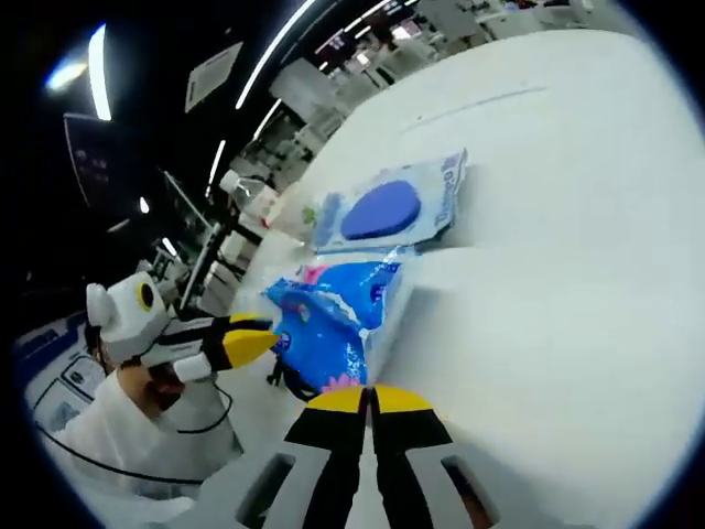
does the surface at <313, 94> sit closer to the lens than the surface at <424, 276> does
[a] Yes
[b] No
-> b
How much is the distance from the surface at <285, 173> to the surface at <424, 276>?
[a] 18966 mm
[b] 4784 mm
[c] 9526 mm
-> b
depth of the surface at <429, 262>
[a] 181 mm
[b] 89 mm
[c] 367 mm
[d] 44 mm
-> a
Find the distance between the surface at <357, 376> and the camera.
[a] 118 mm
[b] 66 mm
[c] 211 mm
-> a
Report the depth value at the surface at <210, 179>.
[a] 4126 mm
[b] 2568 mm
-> a
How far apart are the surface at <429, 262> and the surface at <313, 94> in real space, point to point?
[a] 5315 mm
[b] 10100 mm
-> a
